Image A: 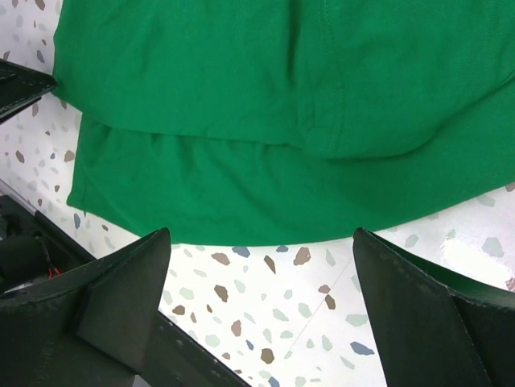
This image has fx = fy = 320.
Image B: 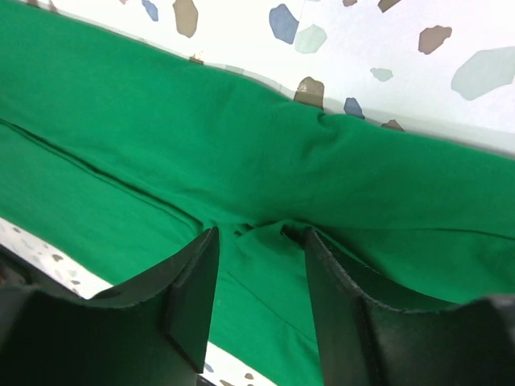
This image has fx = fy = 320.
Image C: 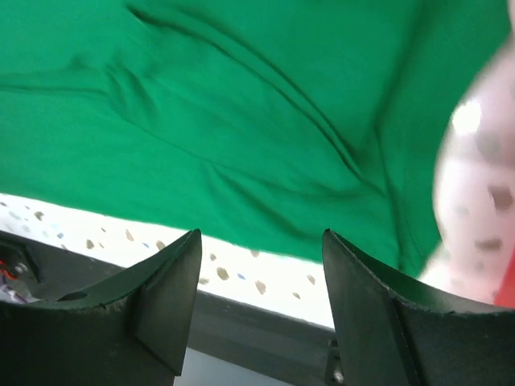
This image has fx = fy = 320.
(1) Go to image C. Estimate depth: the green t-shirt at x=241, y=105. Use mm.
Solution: Approximately 213 mm
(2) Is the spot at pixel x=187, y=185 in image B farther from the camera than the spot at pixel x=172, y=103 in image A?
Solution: No
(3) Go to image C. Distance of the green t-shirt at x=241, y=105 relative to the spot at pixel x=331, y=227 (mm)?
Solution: Approximately 110 mm
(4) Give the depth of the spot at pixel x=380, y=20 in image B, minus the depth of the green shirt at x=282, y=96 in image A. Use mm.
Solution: -116 mm
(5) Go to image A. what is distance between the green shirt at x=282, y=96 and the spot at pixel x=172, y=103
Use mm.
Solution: Approximately 98 mm
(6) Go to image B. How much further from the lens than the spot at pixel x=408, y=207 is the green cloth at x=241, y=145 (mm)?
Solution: Approximately 23 mm
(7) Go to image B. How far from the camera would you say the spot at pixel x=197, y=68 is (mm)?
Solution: Approximately 156 mm
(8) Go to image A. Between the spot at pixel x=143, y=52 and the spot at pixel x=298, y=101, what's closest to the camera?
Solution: The spot at pixel x=298, y=101
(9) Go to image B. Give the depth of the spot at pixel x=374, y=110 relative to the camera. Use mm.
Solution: Approximately 134 mm
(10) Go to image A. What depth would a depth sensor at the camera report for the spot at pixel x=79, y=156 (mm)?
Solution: Approximately 338 mm
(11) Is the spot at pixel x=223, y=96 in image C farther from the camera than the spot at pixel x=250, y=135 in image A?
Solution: No
